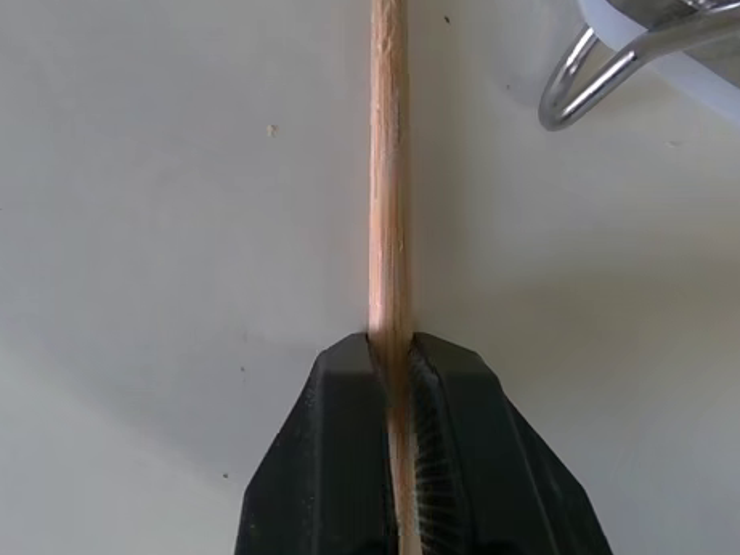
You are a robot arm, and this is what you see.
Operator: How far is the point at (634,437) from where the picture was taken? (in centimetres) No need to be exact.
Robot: The distance between the lens and the point at (634,437) is 11 centimetres.
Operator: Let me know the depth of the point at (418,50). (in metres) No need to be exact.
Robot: The point at (418,50) has a depth from the camera of 0.09 metres.
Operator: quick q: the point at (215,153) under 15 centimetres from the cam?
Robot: yes
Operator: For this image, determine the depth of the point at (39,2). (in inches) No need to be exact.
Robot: The range from the camera to the point at (39,2) is 3 inches.
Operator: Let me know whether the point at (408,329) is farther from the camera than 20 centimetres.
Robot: no
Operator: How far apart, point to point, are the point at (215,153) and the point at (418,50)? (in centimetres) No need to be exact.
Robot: Measured point to point, the point at (215,153) and the point at (418,50) are 3 centimetres apart.
